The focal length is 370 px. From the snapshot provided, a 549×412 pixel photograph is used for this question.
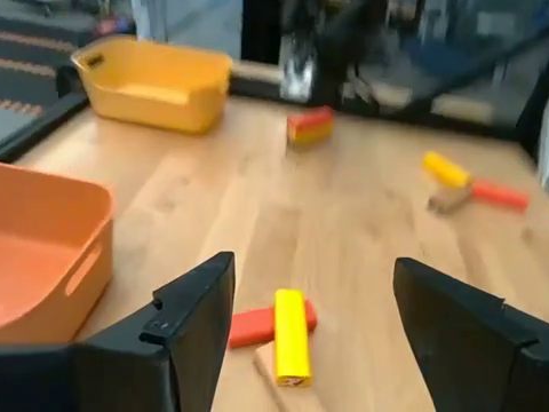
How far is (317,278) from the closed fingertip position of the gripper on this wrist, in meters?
0.26

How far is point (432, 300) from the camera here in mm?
83

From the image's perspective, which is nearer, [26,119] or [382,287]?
[382,287]

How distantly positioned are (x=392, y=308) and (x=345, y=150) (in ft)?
0.93

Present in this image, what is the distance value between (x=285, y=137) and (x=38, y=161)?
0.33m

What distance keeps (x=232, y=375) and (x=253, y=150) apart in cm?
32.8

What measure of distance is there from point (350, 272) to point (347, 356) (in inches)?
3.62

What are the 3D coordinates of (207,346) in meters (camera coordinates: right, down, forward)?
(-0.014, 0.030, 0.079)

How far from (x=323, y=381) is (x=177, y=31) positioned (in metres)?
3.72

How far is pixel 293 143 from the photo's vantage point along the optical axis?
0.54 m

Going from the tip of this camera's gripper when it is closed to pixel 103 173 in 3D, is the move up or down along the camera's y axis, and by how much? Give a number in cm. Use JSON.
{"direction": "up", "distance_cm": 5.9}

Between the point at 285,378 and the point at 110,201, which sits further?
the point at 110,201

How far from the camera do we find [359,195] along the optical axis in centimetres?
47.5

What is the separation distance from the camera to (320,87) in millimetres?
651

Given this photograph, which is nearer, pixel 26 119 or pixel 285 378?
pixel 285 378

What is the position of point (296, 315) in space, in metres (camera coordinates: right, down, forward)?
(0.018, 0.087, 0.292)

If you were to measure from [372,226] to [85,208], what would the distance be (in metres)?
0.30

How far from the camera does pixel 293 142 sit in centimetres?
54.1

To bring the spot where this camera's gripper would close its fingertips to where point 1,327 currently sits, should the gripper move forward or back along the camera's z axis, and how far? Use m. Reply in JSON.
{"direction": "forward", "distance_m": 0.109}

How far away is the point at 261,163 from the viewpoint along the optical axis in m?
0.51

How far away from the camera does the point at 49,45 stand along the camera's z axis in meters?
3.03

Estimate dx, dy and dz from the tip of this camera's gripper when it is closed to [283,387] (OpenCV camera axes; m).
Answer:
(-0.008, 0.113, 0.161)

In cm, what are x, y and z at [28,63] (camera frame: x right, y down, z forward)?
(-176.3, -102.0, 271.5)

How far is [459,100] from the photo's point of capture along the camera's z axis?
2.318 feet

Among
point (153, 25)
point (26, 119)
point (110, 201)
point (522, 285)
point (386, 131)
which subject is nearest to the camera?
point (110, 201)

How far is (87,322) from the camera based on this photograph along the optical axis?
301 mm

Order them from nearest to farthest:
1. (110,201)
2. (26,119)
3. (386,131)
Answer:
(110,201) < (386,131) < (26,119)
